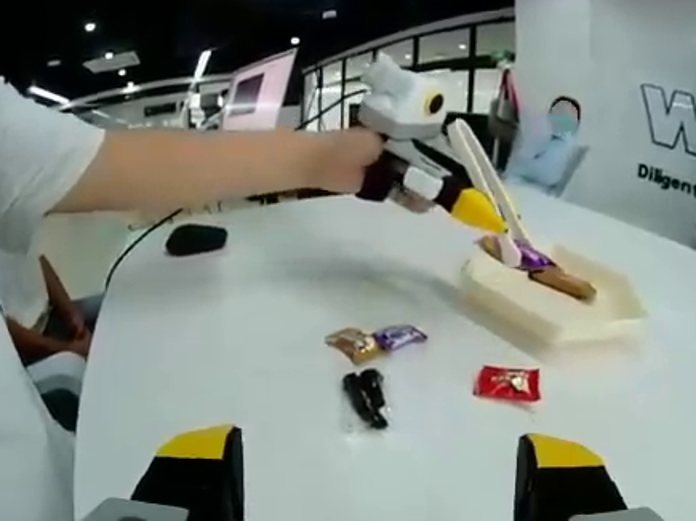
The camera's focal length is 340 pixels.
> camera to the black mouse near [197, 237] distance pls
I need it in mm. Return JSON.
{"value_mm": 455}
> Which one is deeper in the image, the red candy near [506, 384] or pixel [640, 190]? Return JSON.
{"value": "pixel [640, 190]"}
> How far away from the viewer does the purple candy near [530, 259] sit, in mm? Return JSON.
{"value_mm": 252}
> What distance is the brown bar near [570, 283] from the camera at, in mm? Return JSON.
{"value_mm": 317}
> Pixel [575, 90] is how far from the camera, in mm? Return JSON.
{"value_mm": 2163}
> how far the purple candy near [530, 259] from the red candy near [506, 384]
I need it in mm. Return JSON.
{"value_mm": 112}
